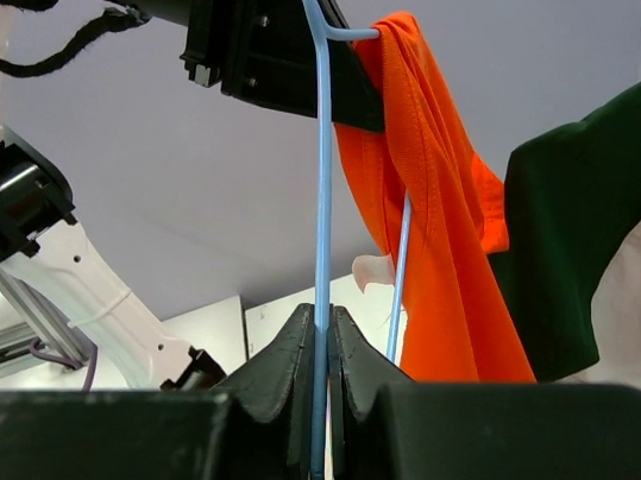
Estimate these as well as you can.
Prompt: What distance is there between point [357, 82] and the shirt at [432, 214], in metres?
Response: 0.076 m

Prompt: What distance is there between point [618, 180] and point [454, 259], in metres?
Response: 0.252 m

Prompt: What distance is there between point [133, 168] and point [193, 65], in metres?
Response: 0.504 m

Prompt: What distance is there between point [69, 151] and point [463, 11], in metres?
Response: 0.583 m

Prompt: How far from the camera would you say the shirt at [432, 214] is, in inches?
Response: 9.3 in

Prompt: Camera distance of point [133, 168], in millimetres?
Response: 676 mm

